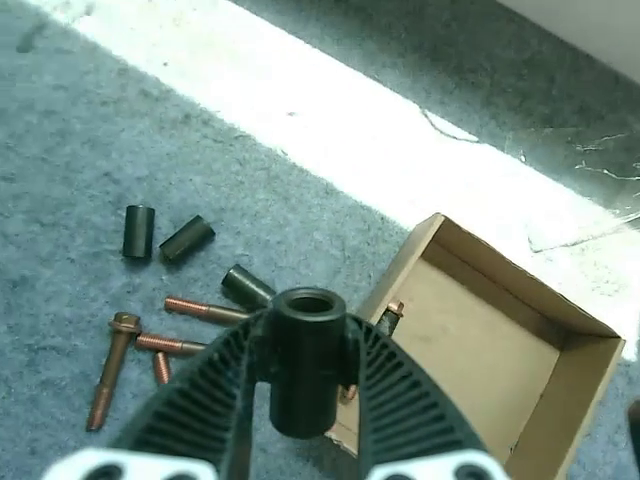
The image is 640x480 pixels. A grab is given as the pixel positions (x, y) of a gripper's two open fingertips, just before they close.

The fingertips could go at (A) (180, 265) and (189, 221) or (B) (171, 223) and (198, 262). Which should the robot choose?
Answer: B

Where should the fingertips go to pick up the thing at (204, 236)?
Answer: [[185, 198], [195, 282]]

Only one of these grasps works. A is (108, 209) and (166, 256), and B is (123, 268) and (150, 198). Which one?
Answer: B

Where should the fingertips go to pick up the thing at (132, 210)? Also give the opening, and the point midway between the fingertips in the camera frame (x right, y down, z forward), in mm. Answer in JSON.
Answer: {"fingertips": [[98, 278], [175, 188]], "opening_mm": 78, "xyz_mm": [-130, -5, 304]}

